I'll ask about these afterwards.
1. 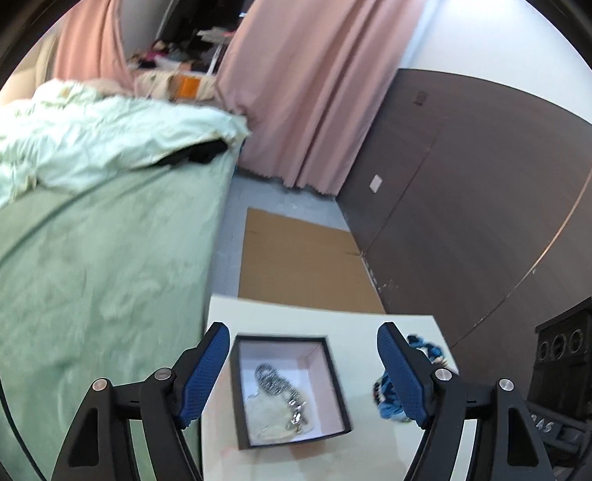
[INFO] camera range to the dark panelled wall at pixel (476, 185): 71 centimetres
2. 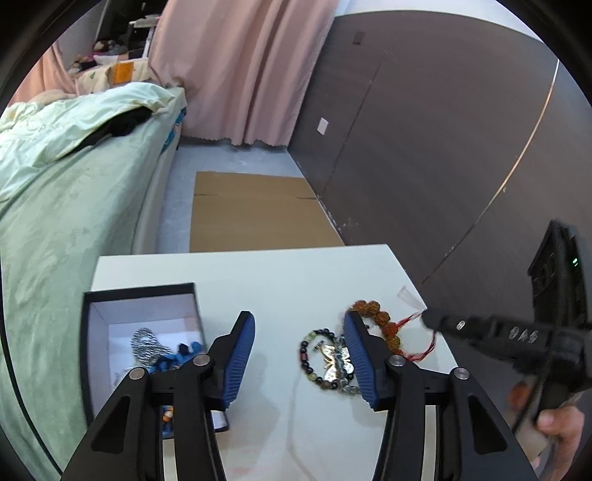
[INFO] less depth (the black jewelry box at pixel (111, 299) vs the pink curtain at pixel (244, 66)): the black jewelry box
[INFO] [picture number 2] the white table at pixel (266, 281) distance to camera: 26 centimetres
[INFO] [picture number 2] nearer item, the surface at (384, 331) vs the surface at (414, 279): the surface at (384, 331)
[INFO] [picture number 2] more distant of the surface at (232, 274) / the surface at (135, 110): the surface at (135, 110)
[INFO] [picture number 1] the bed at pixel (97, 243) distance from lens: 30 centimetres
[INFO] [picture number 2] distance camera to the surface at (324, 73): 108 centimetres
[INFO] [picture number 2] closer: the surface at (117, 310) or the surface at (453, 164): the surface at (117, 310)
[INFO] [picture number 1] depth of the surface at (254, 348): 24 centimetres
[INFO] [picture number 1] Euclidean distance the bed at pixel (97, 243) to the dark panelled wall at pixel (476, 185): 111 centimetres
